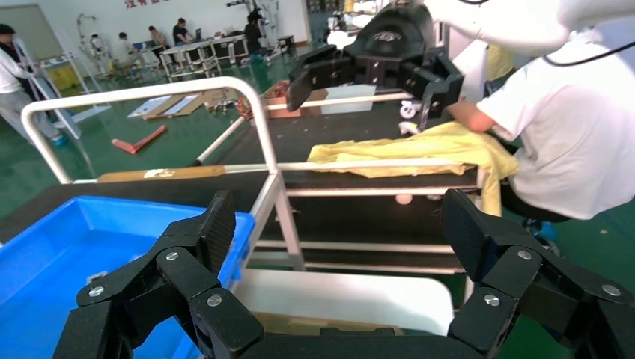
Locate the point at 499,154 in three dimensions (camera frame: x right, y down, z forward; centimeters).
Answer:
(58.2, -9.4, 104.2)

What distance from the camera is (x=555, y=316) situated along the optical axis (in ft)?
0.32

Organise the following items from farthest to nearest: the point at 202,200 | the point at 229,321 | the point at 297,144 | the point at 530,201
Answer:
1. the point at 297,144
2. the point at 530,201
3. the point at 202,200
4. the point at 229,321

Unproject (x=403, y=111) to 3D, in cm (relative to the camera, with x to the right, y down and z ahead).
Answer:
(39.7, -33.3, 150.9)

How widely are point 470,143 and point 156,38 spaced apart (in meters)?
6.56

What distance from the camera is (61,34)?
5.60 m

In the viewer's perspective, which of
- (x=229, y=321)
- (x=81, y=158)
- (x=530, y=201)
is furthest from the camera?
(x=81, y=158)

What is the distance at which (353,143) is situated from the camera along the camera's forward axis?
51.00 inches

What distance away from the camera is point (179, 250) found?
0.354 ft

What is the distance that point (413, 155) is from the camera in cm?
112.5

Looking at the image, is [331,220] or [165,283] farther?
[331,220]

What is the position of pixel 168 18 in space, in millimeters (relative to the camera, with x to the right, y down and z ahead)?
(-2727, -3008, 5871)

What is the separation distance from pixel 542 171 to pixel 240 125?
1.33 m

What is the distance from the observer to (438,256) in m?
1.28

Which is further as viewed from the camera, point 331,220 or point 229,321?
point 331,220

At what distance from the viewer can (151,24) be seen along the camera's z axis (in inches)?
232.86

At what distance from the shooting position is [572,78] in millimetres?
826

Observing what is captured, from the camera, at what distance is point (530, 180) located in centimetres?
102.1

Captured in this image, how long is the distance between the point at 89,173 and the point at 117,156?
1.099 ft

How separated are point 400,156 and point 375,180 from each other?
0.12m

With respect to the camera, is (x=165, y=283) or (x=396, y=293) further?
(x=396, y=293)

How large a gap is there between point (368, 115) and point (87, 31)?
6.61 m

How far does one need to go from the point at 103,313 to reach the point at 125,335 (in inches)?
0.58
